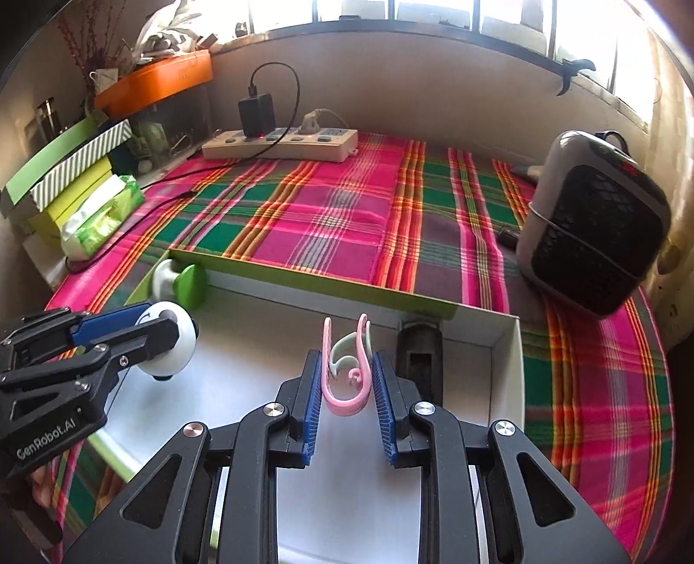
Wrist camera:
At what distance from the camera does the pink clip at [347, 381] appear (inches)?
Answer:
4.6 in
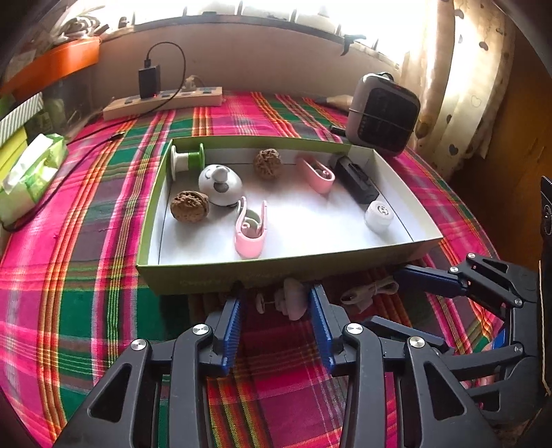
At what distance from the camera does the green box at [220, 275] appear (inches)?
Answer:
4.3 in
